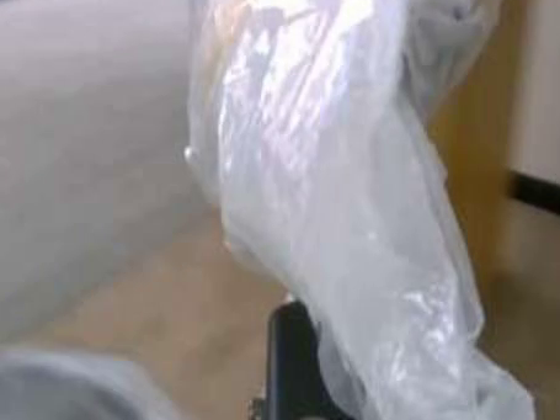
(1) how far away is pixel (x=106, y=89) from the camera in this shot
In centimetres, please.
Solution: about 201.4 centimetres
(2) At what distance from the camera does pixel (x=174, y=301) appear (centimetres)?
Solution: about 107.9 centimetres
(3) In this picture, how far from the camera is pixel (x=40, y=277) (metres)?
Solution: about 1.159 metres
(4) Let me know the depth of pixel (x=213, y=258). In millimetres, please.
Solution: about 1183 millimetres
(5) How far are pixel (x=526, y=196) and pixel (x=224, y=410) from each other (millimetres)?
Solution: about 811 millimetres
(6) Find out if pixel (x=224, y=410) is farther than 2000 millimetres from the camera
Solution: no
